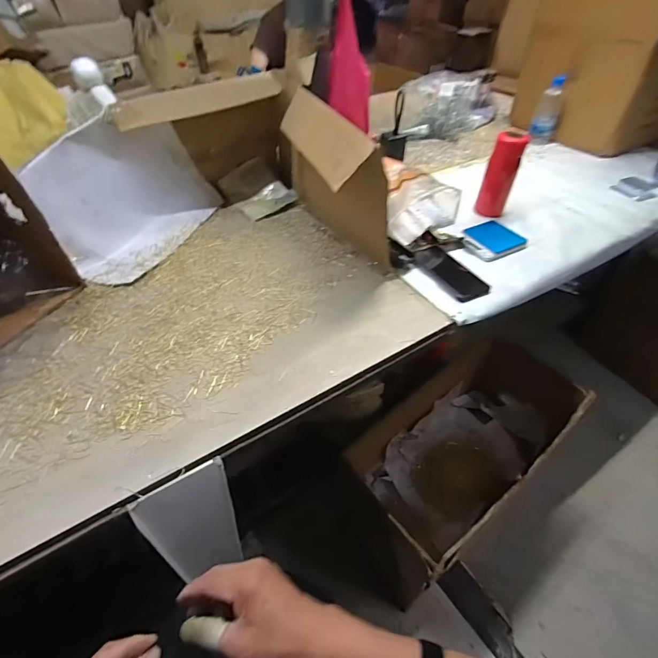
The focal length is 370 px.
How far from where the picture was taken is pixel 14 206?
0.64 m

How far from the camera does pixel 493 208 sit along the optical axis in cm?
89.1

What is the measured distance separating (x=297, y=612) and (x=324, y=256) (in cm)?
61.7

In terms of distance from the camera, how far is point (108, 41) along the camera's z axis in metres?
1.81

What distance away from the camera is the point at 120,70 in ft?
6.14

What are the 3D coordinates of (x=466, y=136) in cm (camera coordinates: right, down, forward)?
(49.3, -68.9, 132.3)

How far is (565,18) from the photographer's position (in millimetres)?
1115

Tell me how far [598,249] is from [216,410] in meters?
0.83

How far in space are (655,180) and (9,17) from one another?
2.36 metres

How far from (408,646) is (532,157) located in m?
1.33

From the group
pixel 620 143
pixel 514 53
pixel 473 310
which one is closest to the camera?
pixel 473 310

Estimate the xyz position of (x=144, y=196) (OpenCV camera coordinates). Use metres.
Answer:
(-0.426, -0.305, 0.851)

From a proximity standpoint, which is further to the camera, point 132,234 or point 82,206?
point 132,234

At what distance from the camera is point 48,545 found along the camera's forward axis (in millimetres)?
418

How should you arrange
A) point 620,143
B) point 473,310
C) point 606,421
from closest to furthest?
point 473,310, point 620,143, point 606,421

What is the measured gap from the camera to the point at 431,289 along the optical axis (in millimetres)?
704

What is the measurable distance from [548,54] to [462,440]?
4.152 feet

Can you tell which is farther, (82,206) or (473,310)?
(82,206)

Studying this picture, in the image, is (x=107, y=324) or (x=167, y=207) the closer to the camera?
(x=107, y=324)

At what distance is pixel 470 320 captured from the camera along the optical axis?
0.64 meters

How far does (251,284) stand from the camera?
0.73 m

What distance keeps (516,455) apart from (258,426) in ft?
2.79

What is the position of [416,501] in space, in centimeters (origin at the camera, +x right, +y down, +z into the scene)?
(24.6, 48.5, 103.8)
